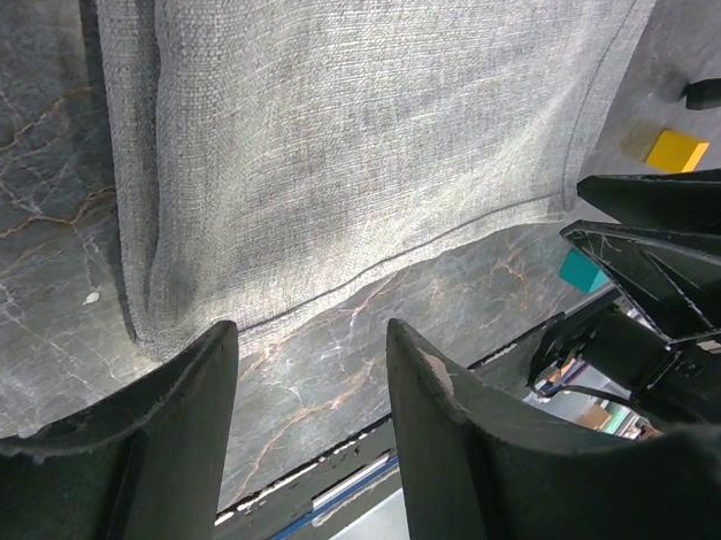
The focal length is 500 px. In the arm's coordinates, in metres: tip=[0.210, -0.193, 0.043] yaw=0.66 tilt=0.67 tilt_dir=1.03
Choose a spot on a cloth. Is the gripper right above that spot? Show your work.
Cloth: at (353, 126)
Where the gripper would land: (259, 280)
Offset right in the image ≈ 0.039 m
Offset up in the image ≈ 0.043 m
Image right, in the arm's axes = (cos(yaw), sin(yaw)) = (cos(0.66), sin(0.66)) = (0.790, 0.613)
Image up, in the arm's axes = (-sin(yaw), cos(yaw)) = (-0.613, 0.790)
Move = offset right * image right + offset up * image up = 0.039 * (0.790, 0.613) + 0.043 * (-0.613, 0.790) = (0.004, 0.058) m
Target = tip + move = (0.210, -0.193) + (0.004, 0.058) = (0.214, -0.135) m
Length of the move = sqrt(0.004^2 + 0.058^2) = 0.058 m
Lined up (within 0.02 m)? 0.058 >= 0.02, so no
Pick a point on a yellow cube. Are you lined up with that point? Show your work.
Yellow cube: at (679, 149)
Where the gripper would land: (259, 280)
Offset right in the image ≈ 0.340 m
Offset up in the image ≈ -0.043 m, ignoring height (the point only appears above the landing spot because of the viewpoint)
Image right, in the arm's axes = (cos(yaw), sin(yaw)) = (cos(0.66), sin(0.66)) = (0.790, 0.613)
Image up, in the arm's axes = (-sin(yaw), cos(yaw)) = (-0.613, 0.790)
Move = offset right * image right + offset up * image up = 0.340 * (0.790, 0.613) + (-0.043) * (-0.613, 0.790) = (0.295, 0.174) m
Target = tip + move = (0.210, -0.193) + (0.295, 0.174) = (0.505, -0.019) m
Length of the move = sqrt(0.295^2 + 0.174^2) = 0.342 m
Lined up (within 0.02 m)? 0.342 >= 0.02, so no
